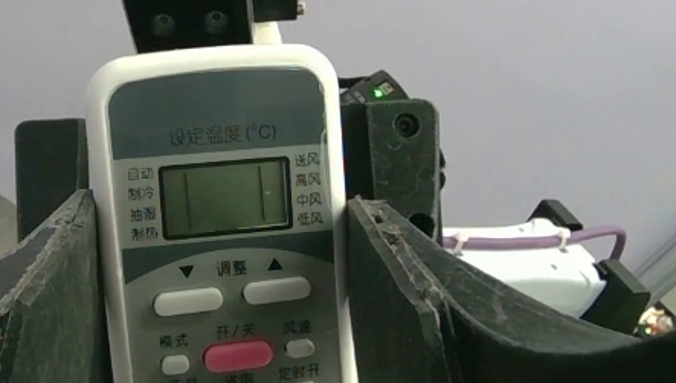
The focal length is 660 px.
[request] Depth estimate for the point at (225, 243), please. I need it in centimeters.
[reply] Roughly 13.4 cm.
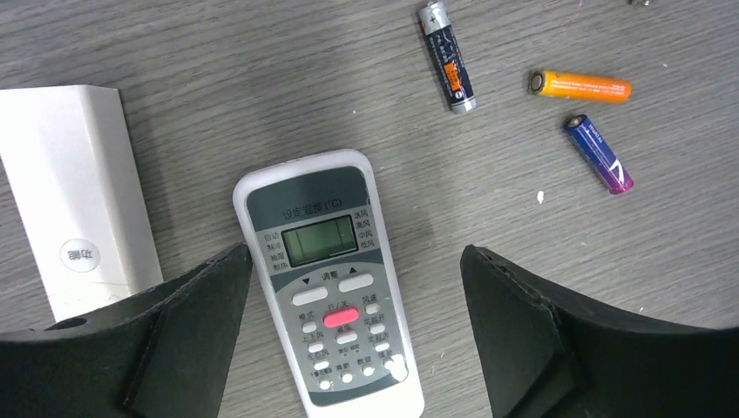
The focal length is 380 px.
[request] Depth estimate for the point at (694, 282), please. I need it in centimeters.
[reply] Roughly 20.8 cm.
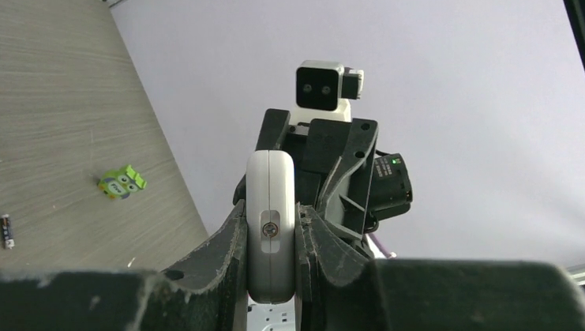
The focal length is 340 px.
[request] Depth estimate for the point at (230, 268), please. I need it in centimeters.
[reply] Roughly 7.6 cm.
